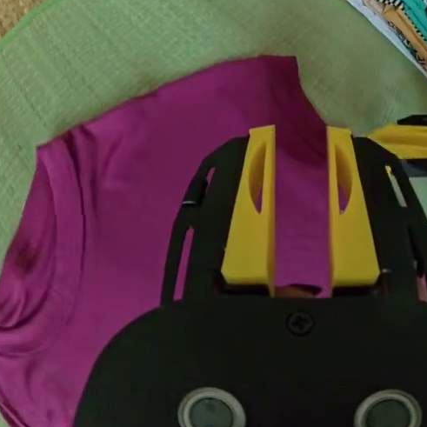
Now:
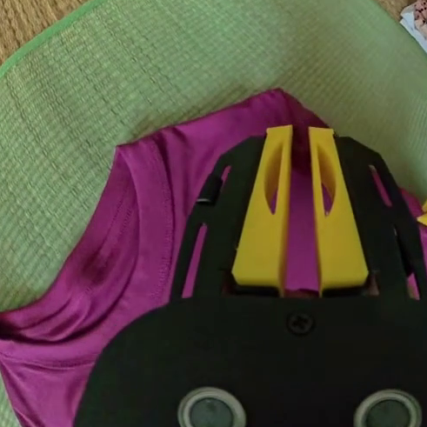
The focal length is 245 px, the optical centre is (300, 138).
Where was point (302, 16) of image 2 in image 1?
[225, 2]
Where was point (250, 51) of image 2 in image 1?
[164, 44]
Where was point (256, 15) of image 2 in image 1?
[174, 7]
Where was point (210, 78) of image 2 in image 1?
[121, 75]
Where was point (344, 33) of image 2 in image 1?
[274, 14]
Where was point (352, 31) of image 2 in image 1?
[284, 12]
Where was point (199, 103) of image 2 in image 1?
[110, 100]
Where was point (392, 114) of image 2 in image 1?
[328, 95]
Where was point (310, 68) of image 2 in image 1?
[228, 53]
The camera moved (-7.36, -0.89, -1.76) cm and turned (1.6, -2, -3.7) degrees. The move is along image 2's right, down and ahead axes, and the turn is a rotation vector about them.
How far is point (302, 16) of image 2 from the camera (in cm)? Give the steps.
Same point in image 1: (225, 2)
Lens distortion: too large to triangulate
Depth: about 28.8 cm
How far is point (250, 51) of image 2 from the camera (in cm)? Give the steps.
Same point in image 1: (164, 44)
Lens distortion: too large to triangulate
Depth: about 24.1 cm
